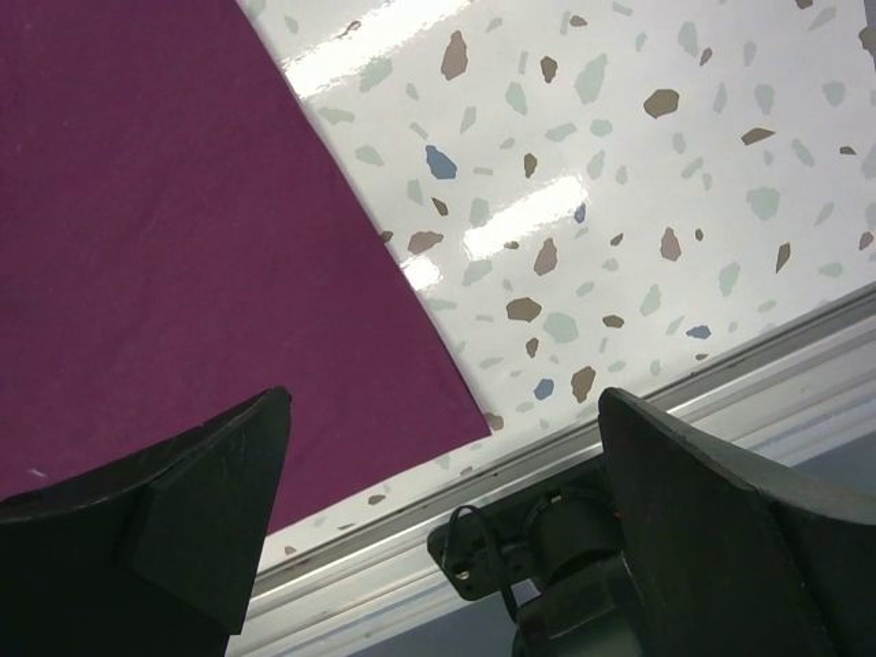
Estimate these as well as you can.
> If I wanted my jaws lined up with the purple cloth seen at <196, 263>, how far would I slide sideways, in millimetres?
I'd say 142 mm left.
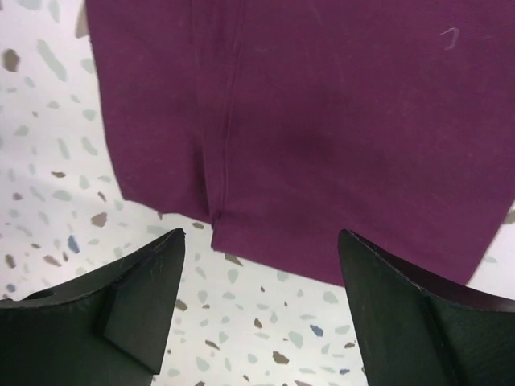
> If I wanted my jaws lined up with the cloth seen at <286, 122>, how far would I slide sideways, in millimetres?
I'd say 15 mm right.
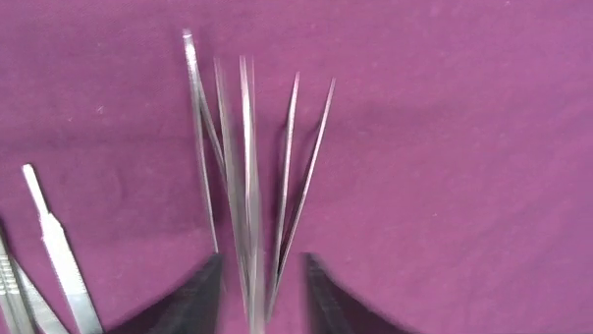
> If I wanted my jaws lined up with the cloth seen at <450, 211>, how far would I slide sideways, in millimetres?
I'd say 101 mm right.
